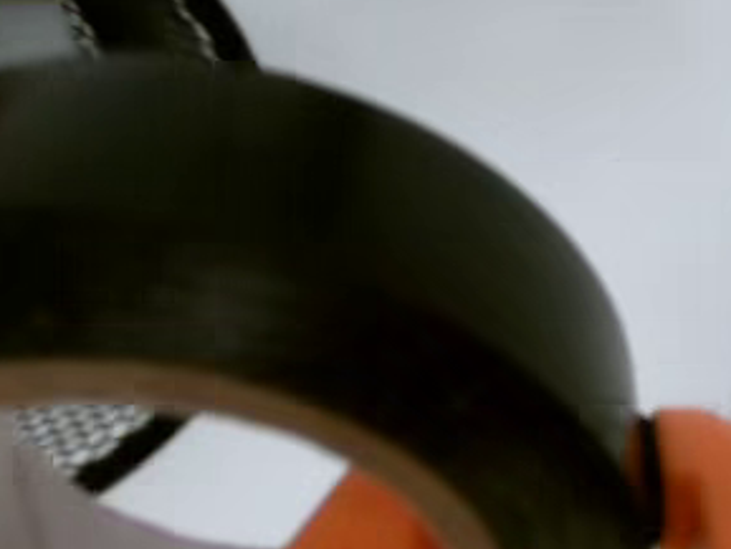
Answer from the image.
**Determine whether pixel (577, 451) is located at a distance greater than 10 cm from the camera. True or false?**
False

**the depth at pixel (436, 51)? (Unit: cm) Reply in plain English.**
Maybe 26.4 cm.

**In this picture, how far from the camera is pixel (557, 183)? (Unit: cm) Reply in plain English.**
30.2 cm, roughly.

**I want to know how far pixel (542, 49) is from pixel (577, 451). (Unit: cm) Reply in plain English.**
Around 23.3 cm, point to point.

